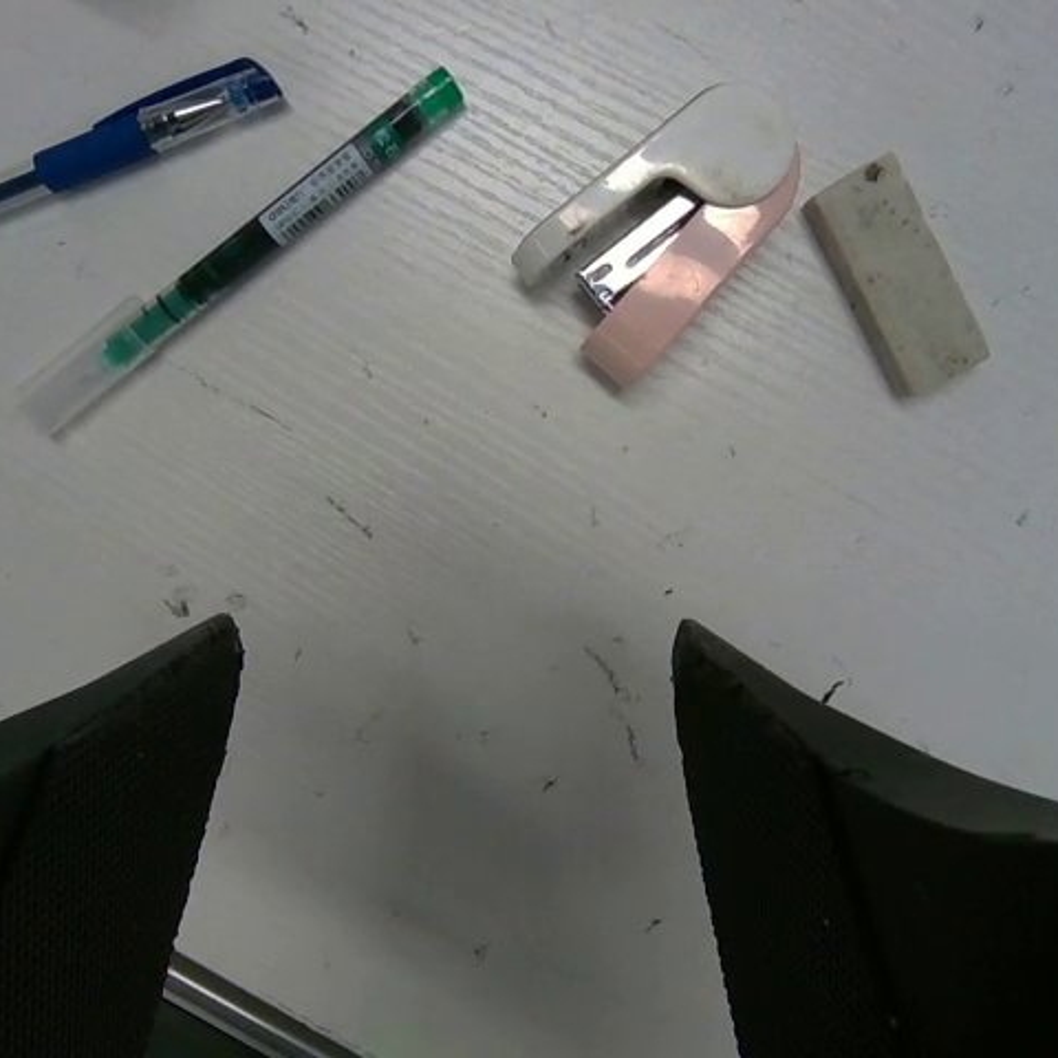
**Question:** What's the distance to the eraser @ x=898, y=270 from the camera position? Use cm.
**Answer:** 20.1 centimeters, roughly.

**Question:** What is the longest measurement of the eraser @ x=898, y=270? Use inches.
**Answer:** Probably 2.1 inches.

